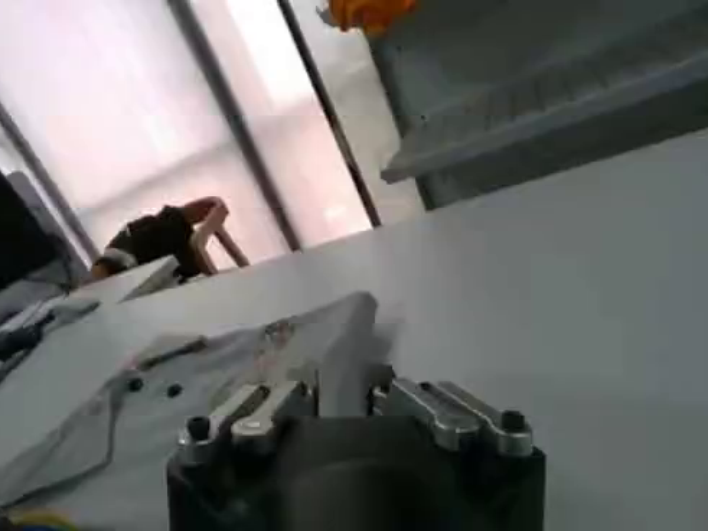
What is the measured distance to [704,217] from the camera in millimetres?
331

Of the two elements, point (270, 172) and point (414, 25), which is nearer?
point (414, 25)

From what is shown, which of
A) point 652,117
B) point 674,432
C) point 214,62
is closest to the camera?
point 674,432

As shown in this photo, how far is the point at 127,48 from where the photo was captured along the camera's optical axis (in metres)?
1.871

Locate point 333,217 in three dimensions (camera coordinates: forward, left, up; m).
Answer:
(1.939, 0.085, 0.194)

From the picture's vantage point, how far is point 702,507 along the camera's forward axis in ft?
0.577

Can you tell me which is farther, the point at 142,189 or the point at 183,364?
the point at 142,189

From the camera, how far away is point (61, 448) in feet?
1.224

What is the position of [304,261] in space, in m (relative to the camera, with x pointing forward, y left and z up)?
(0.598, 0.062, 0.004)

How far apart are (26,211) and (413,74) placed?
1061 millimetres

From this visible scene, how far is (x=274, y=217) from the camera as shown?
6.581 feet

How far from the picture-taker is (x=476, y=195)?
56.59 inches

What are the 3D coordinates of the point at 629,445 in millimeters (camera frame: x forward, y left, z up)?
(208, -118, -77)

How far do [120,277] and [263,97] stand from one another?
101.0 cm

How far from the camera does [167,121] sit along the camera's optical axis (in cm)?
198.6

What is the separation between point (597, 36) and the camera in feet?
3.927

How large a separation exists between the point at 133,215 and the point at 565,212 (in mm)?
2283

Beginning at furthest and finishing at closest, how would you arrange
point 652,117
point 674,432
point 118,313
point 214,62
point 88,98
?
point 88,98 > point 214,62 > point 652,117 > point 118,313 > point 674,432

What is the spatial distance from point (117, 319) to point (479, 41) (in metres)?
1.108

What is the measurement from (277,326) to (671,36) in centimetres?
109.8

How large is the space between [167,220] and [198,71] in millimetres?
592

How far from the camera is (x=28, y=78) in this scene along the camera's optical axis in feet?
6.853

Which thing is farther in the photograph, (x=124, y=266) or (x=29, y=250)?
(x=124, y=266)
